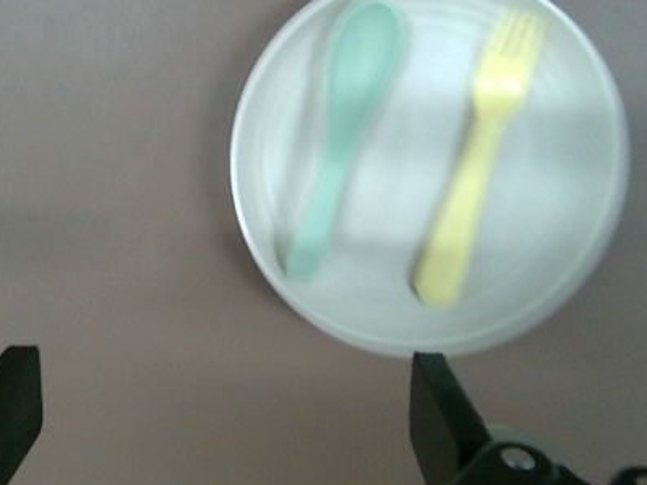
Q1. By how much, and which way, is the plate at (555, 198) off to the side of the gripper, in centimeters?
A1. Roughly 16.8 cm to the right.

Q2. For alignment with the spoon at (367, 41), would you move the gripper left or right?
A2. Right, I think.

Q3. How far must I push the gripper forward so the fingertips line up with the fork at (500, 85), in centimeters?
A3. Estimated 17.4 cm.

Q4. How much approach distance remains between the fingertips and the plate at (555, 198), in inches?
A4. The plate at (555, 198): 7.1 in.

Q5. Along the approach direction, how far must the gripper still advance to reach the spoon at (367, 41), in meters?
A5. 0.167 m along the approach axis.

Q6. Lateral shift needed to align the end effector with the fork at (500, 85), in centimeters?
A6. Probably 13.3 cm to the right.

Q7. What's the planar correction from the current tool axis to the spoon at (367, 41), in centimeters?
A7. It's 6.2 cm to the right and 10.3 cm up.

